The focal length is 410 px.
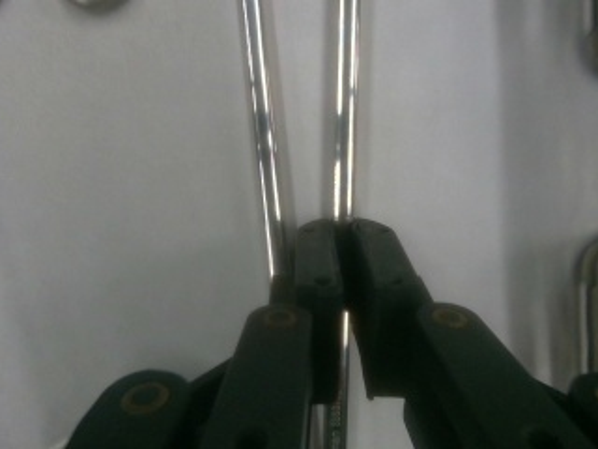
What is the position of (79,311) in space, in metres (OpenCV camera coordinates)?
(-0.060, 0.024, 0.110)

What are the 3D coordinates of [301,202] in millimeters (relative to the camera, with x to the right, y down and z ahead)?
(1, -6, 108)

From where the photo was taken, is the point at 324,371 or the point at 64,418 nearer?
the point at 324,371

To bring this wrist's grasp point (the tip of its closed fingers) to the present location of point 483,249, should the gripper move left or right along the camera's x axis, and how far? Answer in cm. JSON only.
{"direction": "right", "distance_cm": 4.1}

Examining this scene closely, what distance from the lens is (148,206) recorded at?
0.348 feet

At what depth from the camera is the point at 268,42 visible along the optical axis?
0.10m

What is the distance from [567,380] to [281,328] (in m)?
0.11

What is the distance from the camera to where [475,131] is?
107 millimetres

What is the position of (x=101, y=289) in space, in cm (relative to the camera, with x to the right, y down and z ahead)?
(-5.3, 1.7, 10.9)

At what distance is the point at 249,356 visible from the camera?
55 millimetres

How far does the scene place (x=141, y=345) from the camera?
113 millimetres

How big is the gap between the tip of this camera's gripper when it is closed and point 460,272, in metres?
0.04

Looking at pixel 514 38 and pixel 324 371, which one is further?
pixel 514 38

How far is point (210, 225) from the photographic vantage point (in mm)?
108

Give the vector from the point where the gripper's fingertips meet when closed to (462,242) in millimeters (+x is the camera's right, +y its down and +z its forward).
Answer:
(35, -4, 1)

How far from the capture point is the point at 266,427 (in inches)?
1.73

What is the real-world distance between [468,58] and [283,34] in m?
0.05

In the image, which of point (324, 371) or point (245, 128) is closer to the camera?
point (324, 371)

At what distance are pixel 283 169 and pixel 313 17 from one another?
3.8 cm

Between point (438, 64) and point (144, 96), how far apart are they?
0.07 m

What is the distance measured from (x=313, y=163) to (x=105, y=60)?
5.7cm

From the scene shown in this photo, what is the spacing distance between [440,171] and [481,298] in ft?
0.13

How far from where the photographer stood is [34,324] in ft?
0.36

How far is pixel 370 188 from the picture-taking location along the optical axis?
0.11 meters

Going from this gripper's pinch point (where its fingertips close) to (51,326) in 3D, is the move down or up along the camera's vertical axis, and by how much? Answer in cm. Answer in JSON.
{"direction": "down", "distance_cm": 1.9}
